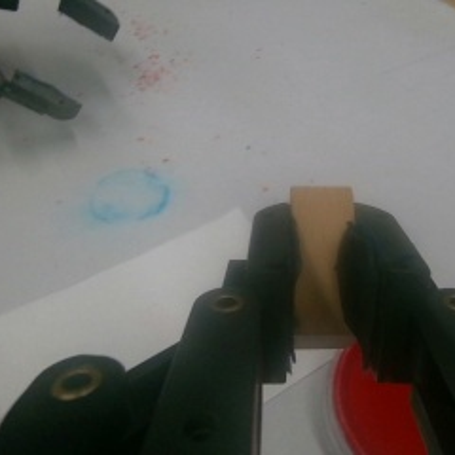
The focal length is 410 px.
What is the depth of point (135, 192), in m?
0.26
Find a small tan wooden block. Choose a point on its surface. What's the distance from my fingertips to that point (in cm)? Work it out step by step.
Where the fingertips would meet: at (319, 259), depth ≈ 11.2 cm
Small tan wooden block: at (323, 205), depth ≈ 10.2 cm
Forward = object depth - fingertip depth = 10.2 - 11.2 = -1.0 cm
Right of the fingertips ≈ 0.0 cm
Down from the fingertips ≈ -1.4 cm
Straight-line distance = √(forward² + right² + down²) = √((-1.0)² + 0.0² + (-1.4)²) = 1.7 cm
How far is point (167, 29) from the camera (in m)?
0.38
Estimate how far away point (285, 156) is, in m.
0.29
